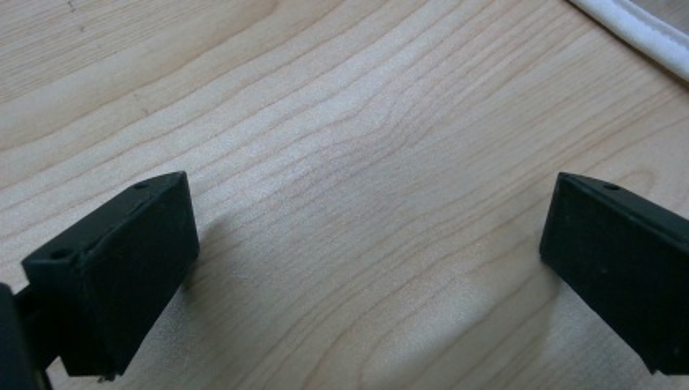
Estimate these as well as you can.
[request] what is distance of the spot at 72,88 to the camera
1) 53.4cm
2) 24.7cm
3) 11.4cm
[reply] 3) 11.4cm
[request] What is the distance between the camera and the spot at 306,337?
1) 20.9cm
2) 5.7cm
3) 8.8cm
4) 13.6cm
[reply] 3) 8.8cm
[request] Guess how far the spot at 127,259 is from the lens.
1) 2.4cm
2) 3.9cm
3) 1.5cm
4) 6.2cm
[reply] 4) 6.2cm
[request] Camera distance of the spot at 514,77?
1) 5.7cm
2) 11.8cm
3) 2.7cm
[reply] 2) 11.8cm
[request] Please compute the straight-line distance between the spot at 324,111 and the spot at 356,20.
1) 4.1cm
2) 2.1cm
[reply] 1) 4.1cm
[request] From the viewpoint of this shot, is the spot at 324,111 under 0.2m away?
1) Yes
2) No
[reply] 1) Yes
